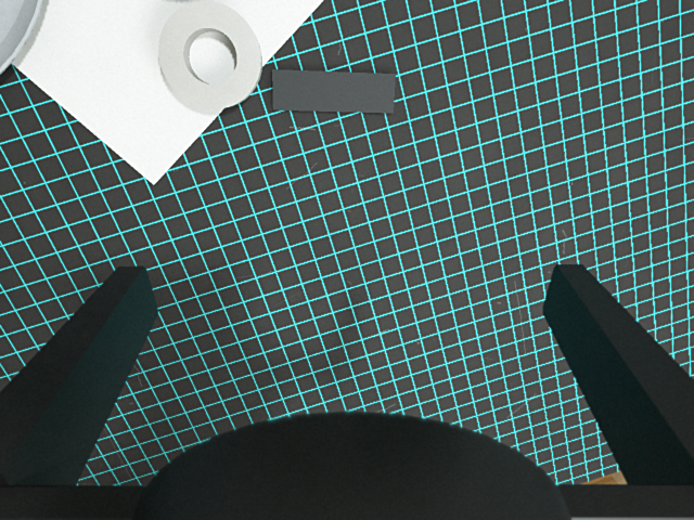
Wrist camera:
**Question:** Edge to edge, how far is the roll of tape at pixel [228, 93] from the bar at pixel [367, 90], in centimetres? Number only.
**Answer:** 0.7

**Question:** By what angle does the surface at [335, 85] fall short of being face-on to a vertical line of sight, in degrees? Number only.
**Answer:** 0

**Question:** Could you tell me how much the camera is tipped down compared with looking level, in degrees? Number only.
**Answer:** 70

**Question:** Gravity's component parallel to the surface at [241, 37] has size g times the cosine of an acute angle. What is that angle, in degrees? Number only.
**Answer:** 90

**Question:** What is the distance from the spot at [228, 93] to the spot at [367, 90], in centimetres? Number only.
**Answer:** 9.2

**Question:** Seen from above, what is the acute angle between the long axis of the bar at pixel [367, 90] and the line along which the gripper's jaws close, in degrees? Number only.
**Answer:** 2

